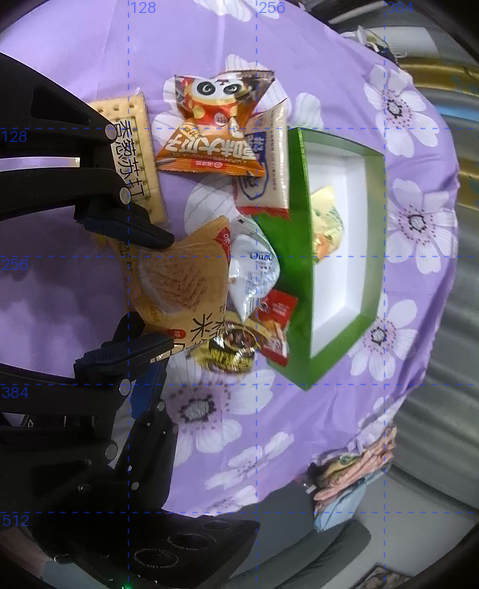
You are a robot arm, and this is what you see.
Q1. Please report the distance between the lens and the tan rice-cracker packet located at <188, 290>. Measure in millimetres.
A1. 118 mm

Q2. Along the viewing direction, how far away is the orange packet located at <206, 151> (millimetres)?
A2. 132 mm

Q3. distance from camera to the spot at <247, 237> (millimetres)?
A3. 155 mm

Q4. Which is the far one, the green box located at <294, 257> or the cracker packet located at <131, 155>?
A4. the green box

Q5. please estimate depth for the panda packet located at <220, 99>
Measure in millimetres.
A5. 107 mm

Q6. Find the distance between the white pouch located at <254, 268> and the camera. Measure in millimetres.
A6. 154 mm

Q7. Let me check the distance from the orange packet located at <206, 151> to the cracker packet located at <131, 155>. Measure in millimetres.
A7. 50 mm

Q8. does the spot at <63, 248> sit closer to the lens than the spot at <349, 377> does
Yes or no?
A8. yes

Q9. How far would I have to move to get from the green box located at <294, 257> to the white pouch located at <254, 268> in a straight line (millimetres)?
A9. 51 mm

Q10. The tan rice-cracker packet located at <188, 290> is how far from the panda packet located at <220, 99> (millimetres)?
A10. 125 mm

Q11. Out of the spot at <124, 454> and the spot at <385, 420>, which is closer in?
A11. the spot at <124, 454>

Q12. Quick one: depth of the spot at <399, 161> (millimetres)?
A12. 350 mm

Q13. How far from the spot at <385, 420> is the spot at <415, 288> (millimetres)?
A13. 391 mm

